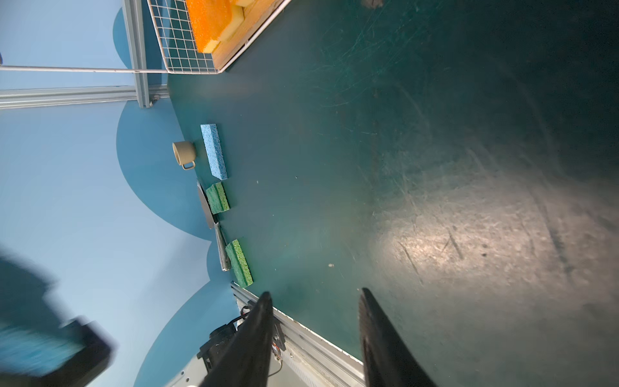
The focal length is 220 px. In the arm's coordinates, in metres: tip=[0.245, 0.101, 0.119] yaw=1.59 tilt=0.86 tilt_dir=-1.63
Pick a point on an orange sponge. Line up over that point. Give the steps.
Orange sponge: at (216, 18)
Going straight down, the gripper lands at: (426, 213)
Gap right in the picture ≈ -0.273 m
Gap up in the picture ≈ 0.153 m
Picture right, in the arm's axes = (cos(yaw), sin(yaw)) = (cos(1.59), sin(1.59)) = (-0.019, 1.000)
Picture up, in the arm's axes = (-sin(yaw), cos(yaw)) = (-1.000, -0.019)
Move = gap right × picture right + gap up × picture up = -0.273 × (-0.019, 1.000) + 0.153 × (-1.000, -0.019) = (-0.148, -0.276) m
Target = tip + move = (0.245, 0.101) + (-0.148, -0.276) = (0.097, -0.175) m
Length of the move = √((-0.148)² + (-0.276)²) = 0.313 m
Lined up already (within 0.02 m)? 0.313 ≥ 0.02, so no
